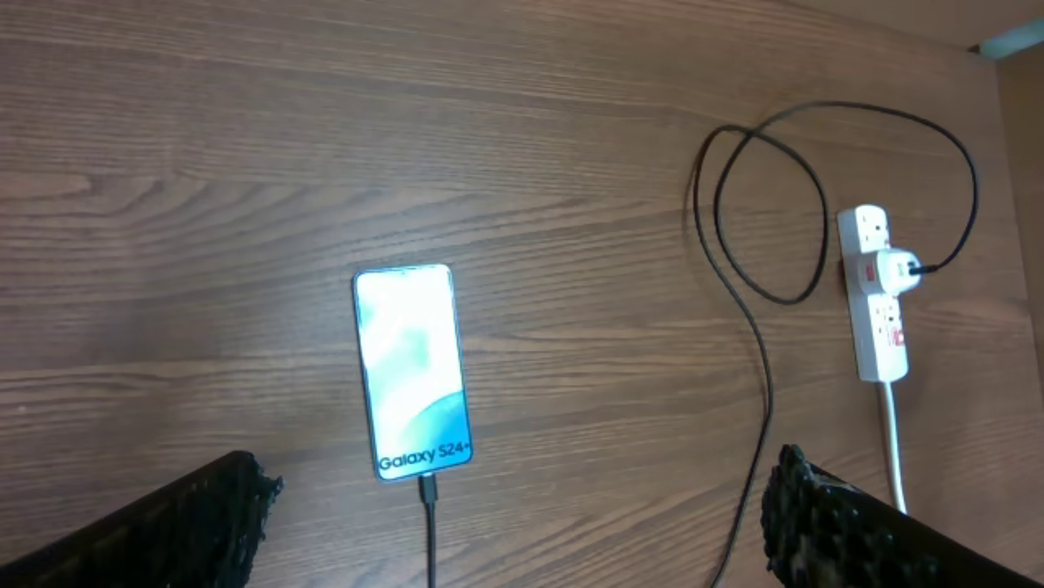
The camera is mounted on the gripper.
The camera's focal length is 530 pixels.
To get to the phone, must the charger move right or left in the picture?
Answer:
left
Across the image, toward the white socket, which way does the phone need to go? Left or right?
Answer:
right
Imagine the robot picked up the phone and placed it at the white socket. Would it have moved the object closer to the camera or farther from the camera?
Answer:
farther
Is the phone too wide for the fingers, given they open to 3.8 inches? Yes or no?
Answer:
no
